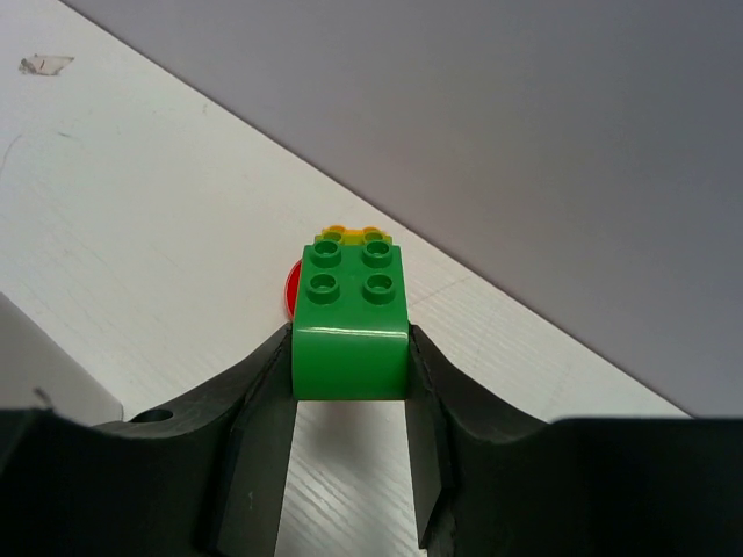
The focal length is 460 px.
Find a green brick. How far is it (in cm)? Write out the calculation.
Location: (350, 335)
Endpoints: (294, 319), (406, 319)
Size in pixels = 406 - 294 = 112 px
Real size ~ 3.1 cm
Depth = focal length * real size / size in pixels = 460 * 3.1 / 112 = 12.7 cm
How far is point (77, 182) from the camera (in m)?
0.257
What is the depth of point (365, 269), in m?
0.146
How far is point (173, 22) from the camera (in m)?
0.277
